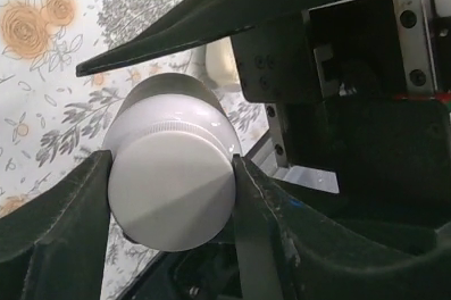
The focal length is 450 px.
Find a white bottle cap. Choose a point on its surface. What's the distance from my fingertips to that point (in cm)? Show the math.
Where the fingertips would meet: pixel (172, 166), depth ≈ 14.9 cm
White bottle cap: pixel (174, 144), depth ≈ 13.2 cm
Forward = object depth − fingertip depth = 13.2 − 14.9 = -1.7 cm
Right of the fingertips ≈ 0.1 cm
Down from the fingertips ≈ -0.8 cm
Distance = √(forward² + right² + down²) = √((-1.7)² + 0.1² + (-0.8)²) = 1.9 cm
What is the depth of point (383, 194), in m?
0.167
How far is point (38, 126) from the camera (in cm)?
34.4
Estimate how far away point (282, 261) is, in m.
0.080
